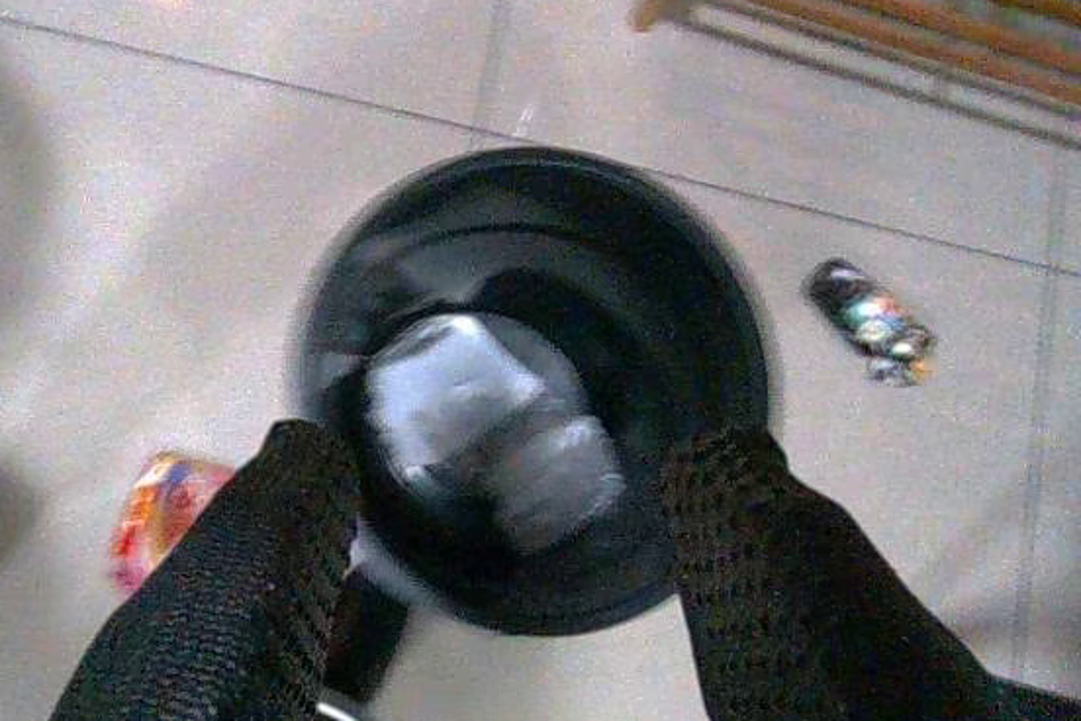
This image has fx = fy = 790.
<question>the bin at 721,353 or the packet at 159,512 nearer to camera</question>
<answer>The bin is the nearer one.</answer>
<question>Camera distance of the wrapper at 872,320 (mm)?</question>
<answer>About 670 mm.</answer>
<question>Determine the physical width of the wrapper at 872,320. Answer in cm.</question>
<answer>Roughly 5.2 cm.</answer>
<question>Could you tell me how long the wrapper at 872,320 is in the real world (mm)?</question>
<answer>Estimated 130 mm.</answer>
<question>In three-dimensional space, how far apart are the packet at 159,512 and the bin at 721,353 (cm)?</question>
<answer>It comes to 41.3 cm.</answer>
